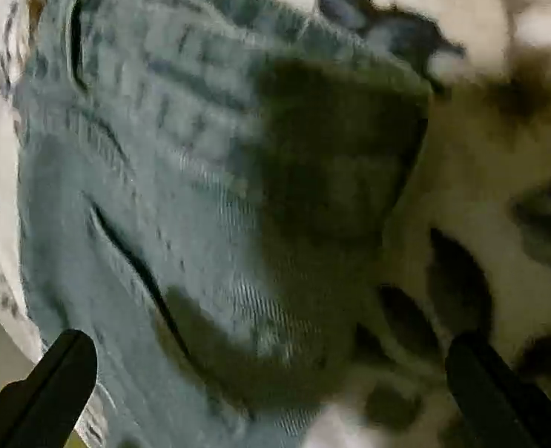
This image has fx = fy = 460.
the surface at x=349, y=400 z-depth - 166 millimetres
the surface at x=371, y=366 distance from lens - 154 millimetres
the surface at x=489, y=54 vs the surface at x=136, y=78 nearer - the surface at x=489, y=54
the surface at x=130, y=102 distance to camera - 140 millimetres
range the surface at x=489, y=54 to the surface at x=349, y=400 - 131 millimetres
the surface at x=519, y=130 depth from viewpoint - 106 millimetres
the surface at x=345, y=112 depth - 98 millimetres
